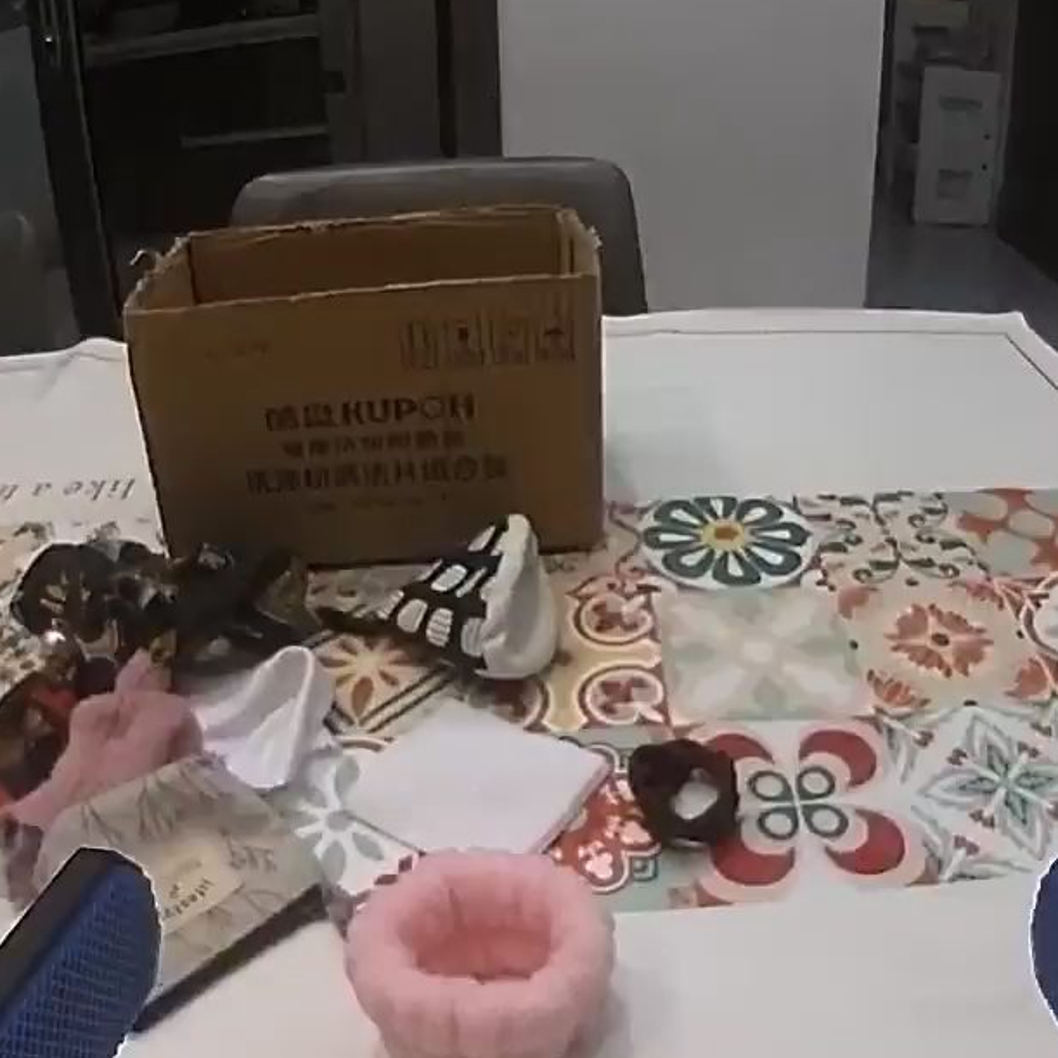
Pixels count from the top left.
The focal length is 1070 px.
- Which of the pink cloth @ (x=487, y=956) or the cardboard box @ (x=341, y=387) would leave more free room in a box after being packed?
- the pink cloth
- True or false: the cardboard box @ (x=341, y=387) is not smaller than the pink cloth @ (x=487, y=956) in real life?
- true
- To set a cup down as far from the cardboard box @ (x=341, y=387) as possible, which side of the image should it go on, left or right?
- right
- In a left-to-right mirrored copy of this picture, which half holds the part of the cardboard box @ (x=341, y=387): left or right?
- right
